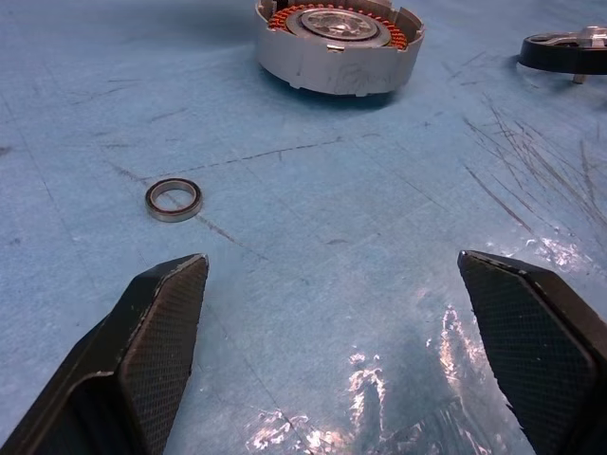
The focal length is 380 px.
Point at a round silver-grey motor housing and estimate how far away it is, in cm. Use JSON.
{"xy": [332, 47], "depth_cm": 18.2}
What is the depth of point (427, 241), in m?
0.146
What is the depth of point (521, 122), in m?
0.220
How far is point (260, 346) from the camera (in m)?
0.109
